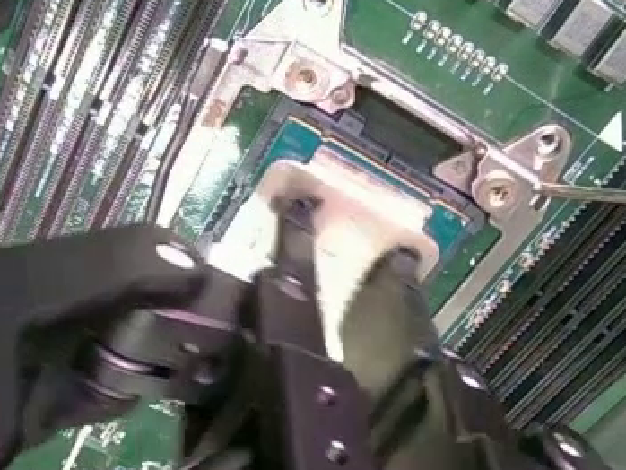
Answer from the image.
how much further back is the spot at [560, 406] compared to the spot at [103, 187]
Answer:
Around 2.8cm.
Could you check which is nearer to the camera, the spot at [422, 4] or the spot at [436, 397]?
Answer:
The spot at [436, 397].
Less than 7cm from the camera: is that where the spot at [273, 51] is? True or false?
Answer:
False.
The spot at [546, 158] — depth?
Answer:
Around 15.3cm.
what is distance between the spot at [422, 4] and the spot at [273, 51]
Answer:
Around 3.0cm.
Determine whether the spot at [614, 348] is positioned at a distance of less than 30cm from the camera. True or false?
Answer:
True.
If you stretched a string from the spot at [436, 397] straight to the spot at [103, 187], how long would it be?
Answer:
Around 8.6cm.
